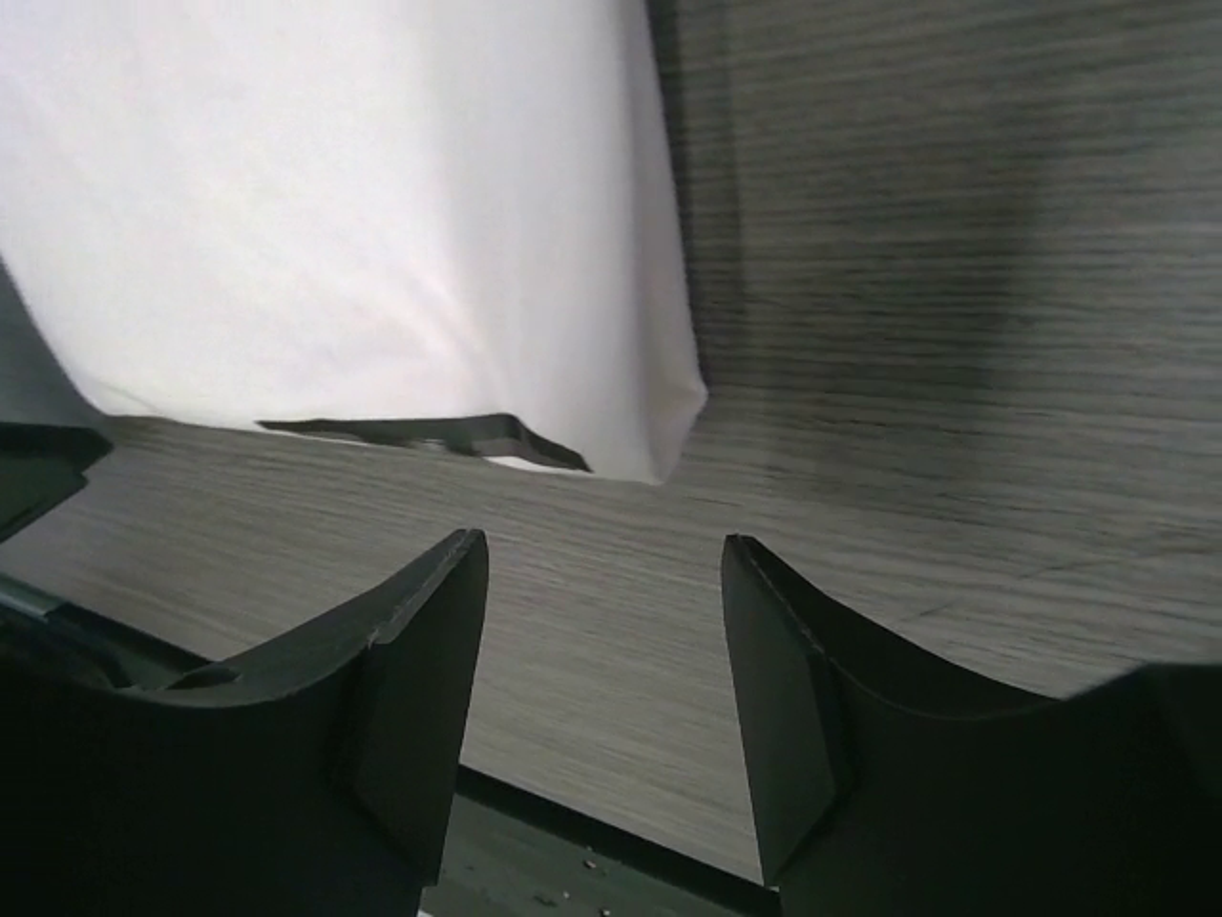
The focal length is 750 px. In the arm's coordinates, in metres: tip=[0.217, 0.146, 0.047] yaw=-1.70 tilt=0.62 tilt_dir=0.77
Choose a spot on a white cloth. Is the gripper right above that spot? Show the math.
White cloth: at (312, 209)
Spot straight below the gripper: (673, 473)
Error right in the picture ≈ -0.082 m
Error up in the picture ≈ 0.056 m
Picture right, in the arm's axes = (cos(yaw), sin(yaw)) = (cos(-1.70), sin(-1.70)) = (-0.129, -0.992)
Picture up, in the arm's axes = (-sin(yaw), cos(yaw)) = (0.992, -0.129)
Move = error right × picture right + error up × picture up = -0.082 × (-0.129, -0.992) + 0.056 × (0.992, -0.129) = (0.066, 0.074) m
Goal = tip + move = (0.217, 0.146) + (0.066, 0.074) = (0.283, 0.220) m
Distance to move = √(0.066² + 0.074²) = 0.099 m
Lined up (within 0.02 m)? 0.099 ≥ 0.02, so no
